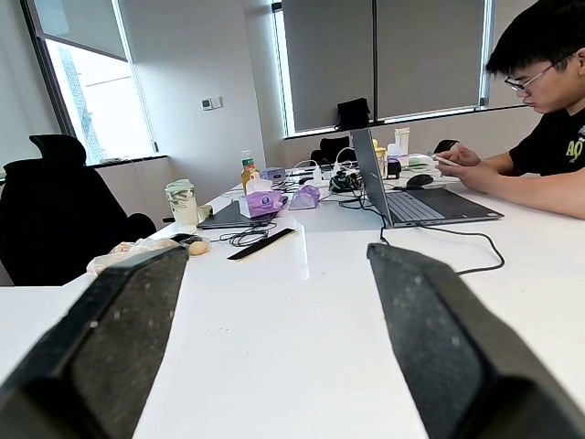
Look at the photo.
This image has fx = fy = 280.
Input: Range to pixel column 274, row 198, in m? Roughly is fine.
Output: 0.86 m or so.
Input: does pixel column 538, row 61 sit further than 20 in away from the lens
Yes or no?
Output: yes
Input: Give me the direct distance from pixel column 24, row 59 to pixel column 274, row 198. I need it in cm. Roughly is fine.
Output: roughly 177 cm
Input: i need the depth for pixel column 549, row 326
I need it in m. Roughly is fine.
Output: Somewhere near 0.31 m.
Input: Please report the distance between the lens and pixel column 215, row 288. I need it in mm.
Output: Depth: 503 mm.
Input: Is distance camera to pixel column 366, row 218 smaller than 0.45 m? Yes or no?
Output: no
